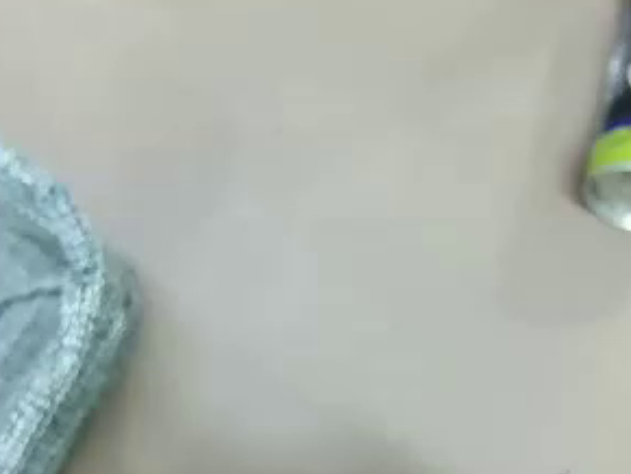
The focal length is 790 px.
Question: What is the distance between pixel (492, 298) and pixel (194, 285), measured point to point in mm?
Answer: 99

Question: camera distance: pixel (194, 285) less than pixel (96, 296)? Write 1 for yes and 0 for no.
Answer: 0

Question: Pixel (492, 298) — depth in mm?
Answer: 264

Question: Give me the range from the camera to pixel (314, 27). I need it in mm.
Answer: 274

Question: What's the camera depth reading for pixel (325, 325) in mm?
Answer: 253

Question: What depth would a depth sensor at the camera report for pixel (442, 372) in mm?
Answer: 256

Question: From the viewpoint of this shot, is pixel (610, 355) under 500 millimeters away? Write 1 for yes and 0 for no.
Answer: 1

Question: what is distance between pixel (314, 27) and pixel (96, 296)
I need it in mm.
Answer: 148

